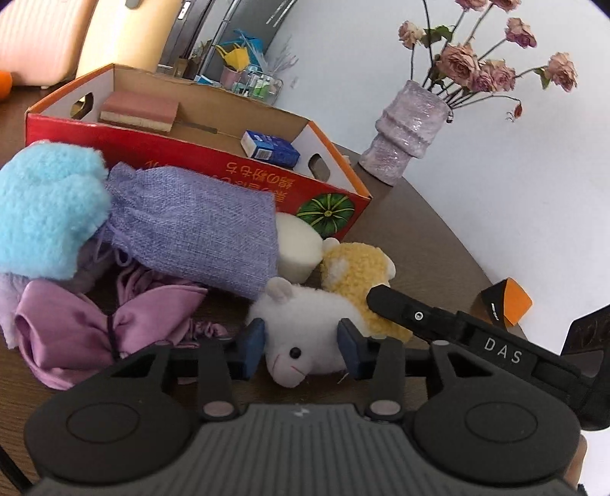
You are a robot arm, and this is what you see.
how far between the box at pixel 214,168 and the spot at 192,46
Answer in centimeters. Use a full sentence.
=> The distance from the box at pixel 214,168 to the spot at 192,46 is 456.9 cm.
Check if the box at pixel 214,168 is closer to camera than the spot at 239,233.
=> no
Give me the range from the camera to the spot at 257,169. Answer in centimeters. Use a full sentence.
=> The camera's distance to the spot at 257,169 comes out to 21.7 cm.
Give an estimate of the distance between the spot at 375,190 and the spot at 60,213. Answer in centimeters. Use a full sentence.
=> The 3D distance between the spot at 375,190 and the spot at 60,213 comes to 53.3 cm.
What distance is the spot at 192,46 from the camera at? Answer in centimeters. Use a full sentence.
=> The depth of the spot at 192,46 is 319.3 cm.
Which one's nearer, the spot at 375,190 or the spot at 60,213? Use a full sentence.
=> Between the spot at 375,190 and the spot at 60,213, the one that comes first in depth is the spot at 60,213.
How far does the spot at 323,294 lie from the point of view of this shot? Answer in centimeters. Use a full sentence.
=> In this image, the depth of the spot at 323,294 is roughly 16.8 cm.
